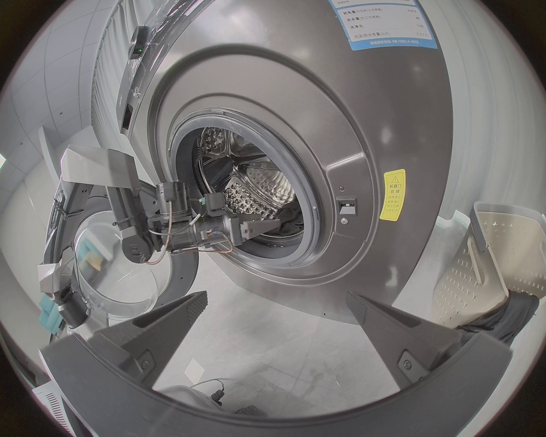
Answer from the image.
What's the as-the-crow-flies distance from the floor at (285, 336) to point (378, 103) (m)?
=> 0.615
Does the camera see the floor at (285, 336) at a greater distance than the washing machine at (353, 113)? True or false?
=> True
Measured from the camera, is point (370, 260) farther than point (345, 207)? True or false?
=> True
Is it the case that point (341, 220) lies farther from the camera than point (271, 122)? True or false?
=> True
What distance separates point (375, 191) from the camera (m)?
=> 0.121
Distance of point (231, 287) from the lens (m)?
=> 0.690
If I'm looking through this camera, how far away is point (378, 103) (m)?
=> 0.075
I need the actual distance from point (231, 287) to the washing machine at (353, 113), not the on-screen one. Answer in m.
=> 0.786
